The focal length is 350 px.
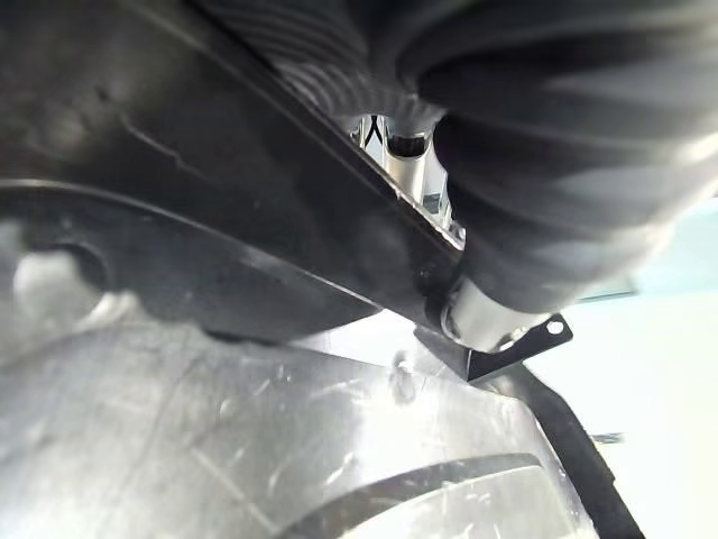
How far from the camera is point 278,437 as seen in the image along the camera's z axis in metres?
0.128

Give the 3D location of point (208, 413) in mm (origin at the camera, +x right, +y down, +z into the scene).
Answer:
(-45, 34, 100)

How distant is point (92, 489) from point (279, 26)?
0.352ft

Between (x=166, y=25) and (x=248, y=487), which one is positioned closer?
(x=166, y=25)

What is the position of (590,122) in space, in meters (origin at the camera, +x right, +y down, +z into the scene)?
(0.031, -0.024, 0.051)

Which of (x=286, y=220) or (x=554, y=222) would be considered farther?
(x=286, y=220)

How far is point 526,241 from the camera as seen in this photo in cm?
7.9

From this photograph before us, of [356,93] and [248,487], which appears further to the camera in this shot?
[248,487]

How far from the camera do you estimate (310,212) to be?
4.29 inches

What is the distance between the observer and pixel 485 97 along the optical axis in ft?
0.183

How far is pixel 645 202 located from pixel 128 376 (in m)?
0.116

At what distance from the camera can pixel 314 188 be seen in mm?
103

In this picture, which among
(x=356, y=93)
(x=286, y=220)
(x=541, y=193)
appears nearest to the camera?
(x=541, y=193)

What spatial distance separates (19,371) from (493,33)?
10.5 cm

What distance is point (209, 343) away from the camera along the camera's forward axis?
4.20 inches

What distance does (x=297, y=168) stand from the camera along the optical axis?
97 mm

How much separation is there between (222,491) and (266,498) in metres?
0.017

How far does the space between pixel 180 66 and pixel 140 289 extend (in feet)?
0.178

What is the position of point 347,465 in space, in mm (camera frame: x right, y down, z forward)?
(-9, 71, 145)

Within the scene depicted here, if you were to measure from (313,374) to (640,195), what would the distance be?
0.359 feet

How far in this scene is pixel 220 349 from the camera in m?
0.108

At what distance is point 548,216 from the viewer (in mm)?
68

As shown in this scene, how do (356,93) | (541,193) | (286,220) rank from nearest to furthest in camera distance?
(541,193) → (356,93) → (286,220)
